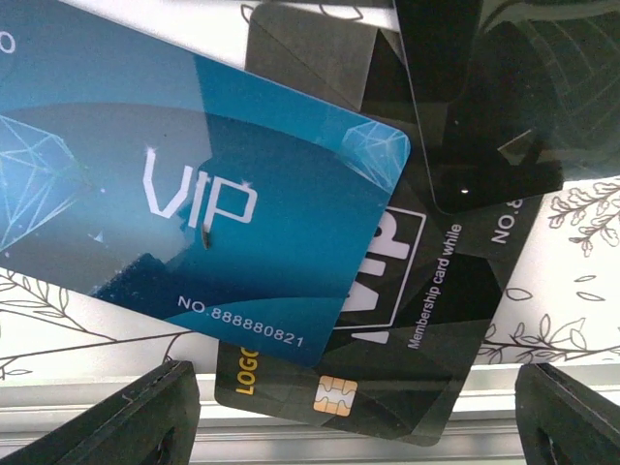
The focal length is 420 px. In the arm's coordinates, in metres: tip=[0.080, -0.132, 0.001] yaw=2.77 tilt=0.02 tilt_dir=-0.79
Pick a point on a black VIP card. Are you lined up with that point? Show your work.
Black VIP card: at (378, 391)
Going straight down, the gripper lands at: (358, 382)
Offset right in the picture ≈ 0.004 m
Offset up in the picture ≈ 0.000 m
Picture right, in the arm's axes = (cos(yaw), sin(yaw)) = (cos(2.77), sin(2.77)) = (-0.932, 0.363)
Picture up, in the arm's axes = (-sin(yaw), cos(yaw)) = (-0.363, -0.932)
Move = offset right × picture right + offset up × picture up = 0.004 × (-0.932, 0.363) + 0.000 × (-0.363, -0.932) = (-0.004, 0.001) m
Target = tip + move = (0.080, -0.132) + (-0.004, 0.001) = (0.076, -0.131) m
Distance to move = √((-0.004)² + 0.001²) = 0.004 m
Lined up (within 0.02 m)? 0.004 < 0.02, so yes
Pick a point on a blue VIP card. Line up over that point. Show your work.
Blue VIP card: at (156, 181)
Going straight down, the gripper lands at: (358, 382)
Offset right in the picture ≈ -0.036 m
Offset up in the picture ≈ 0.049 m
Picture right, in the arm's axes = (cos(yaw), sin(yaw)) = (cos(2.77), sin(2.77)) = (-0.932, 0.363)
Picture up, in the arm's axes = (-sin(yaw), cos(yaw)) = (-0.363, -0.932)
Move = offset right × picture right + offset up × picture up = -0.036 × (-0.932, 0.363) + 0.049 × (-0.363, -0.932) = (0.016, -0.059) m
Target = tip + move = (0.080, -0.132) + (0.016, -0.059) = (0.096, -0.191) m
Distance to move = √(0.016² + (-0.059)²) = 0.061 m
Already lined up (within 0.02 m)? 0.061 ≥ 0.02, so no
